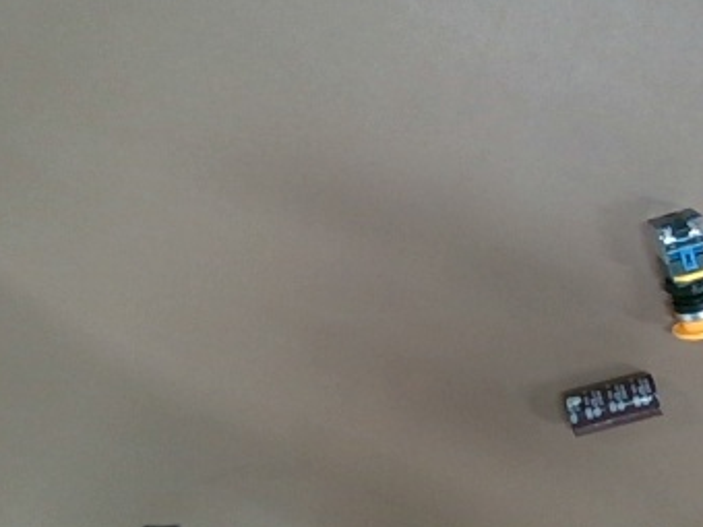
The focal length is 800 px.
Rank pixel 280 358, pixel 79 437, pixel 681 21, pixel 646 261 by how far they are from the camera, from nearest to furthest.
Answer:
1. pixel 681 21
2. pixel 646 261
3. pixel 280 358
4. pixel 79 437

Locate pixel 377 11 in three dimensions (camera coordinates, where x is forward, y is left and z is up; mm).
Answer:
(517, -18, 162)

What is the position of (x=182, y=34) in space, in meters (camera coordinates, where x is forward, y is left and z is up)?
(0.548, 0.108, 0.151)

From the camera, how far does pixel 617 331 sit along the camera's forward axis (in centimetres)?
52.6

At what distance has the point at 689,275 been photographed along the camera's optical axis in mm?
472

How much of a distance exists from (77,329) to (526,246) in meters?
0.327

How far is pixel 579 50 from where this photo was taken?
0.494m

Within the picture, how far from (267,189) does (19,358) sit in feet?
0.753

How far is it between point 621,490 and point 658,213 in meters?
0.201

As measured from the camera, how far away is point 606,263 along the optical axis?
1.700 feet

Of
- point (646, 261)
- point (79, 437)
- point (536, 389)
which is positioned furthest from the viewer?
point (79, 437)

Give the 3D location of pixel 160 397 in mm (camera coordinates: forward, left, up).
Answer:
(609, 136, -98)

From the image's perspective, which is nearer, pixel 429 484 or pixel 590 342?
pixel 590 342

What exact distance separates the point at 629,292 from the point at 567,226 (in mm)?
62

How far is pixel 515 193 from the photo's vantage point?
522mm

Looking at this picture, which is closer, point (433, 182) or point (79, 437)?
point (433, 182)

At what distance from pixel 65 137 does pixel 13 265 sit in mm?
103

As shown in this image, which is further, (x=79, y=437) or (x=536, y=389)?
(x=79, y=437)

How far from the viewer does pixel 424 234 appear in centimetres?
54.1

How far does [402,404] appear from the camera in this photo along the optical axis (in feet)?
1.872

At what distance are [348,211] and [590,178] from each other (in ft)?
0.537

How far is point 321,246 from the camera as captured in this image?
21.99 inches

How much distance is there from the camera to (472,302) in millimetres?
544
